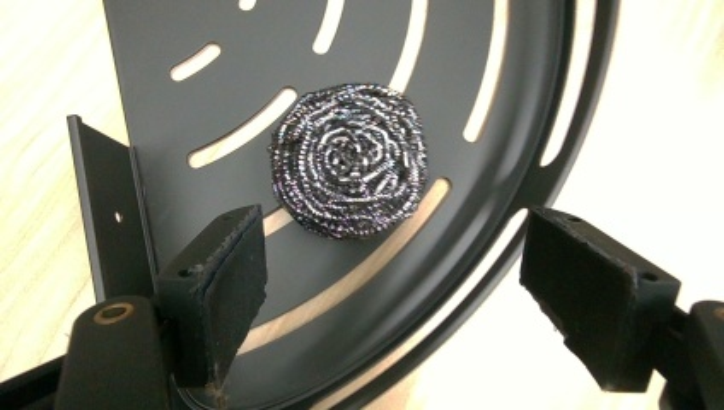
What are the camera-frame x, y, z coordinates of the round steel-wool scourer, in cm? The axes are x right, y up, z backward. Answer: (-0.4, 1.5, -12.5)
